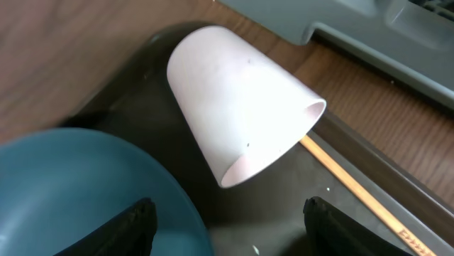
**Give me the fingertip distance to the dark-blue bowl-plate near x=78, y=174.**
About 12.8 cm

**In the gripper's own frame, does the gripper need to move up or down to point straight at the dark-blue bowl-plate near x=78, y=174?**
Down

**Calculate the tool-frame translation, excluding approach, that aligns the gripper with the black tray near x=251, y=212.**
1.7 cm to the right / 5.4 cm down

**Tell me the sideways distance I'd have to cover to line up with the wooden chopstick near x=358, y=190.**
9.0 cm to the right

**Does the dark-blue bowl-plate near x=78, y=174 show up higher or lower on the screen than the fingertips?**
Higher

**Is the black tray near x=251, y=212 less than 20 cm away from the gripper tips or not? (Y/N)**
Y

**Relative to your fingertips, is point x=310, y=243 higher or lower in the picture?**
Lower

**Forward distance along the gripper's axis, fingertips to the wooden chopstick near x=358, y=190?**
About 5.1 cm

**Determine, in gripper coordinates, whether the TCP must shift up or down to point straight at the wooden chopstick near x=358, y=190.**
Down

